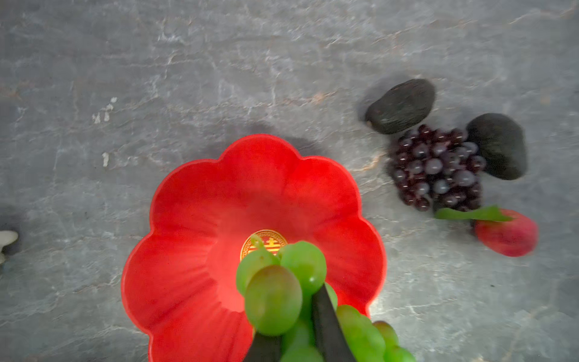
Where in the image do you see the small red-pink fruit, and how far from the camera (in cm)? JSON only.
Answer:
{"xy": [507, 233], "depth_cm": 24.7}

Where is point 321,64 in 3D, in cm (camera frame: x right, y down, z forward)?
(4.2, -15.0, 28.7)

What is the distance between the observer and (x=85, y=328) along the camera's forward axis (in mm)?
222

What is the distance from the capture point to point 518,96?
0.326 metres

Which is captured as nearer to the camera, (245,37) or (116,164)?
(116,164)

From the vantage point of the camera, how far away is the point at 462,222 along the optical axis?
0.956 feet

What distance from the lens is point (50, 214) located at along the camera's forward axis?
228 millimetres

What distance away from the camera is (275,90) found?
27.4cm

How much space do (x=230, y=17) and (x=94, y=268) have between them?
33.5 centimetres

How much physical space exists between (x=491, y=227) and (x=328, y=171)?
0.743 ft

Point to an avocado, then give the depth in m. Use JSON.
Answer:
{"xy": [401, 104], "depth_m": 0.243}

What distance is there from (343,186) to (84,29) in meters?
0.365

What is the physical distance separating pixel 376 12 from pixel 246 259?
0.376m

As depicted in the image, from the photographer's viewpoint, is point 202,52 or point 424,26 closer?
point 202,52

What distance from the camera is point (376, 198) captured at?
27.8cm

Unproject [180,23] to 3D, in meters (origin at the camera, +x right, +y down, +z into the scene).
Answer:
(-0.146, -0.191, 0.267)

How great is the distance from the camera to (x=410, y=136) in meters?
0.267

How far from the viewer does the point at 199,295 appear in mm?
227
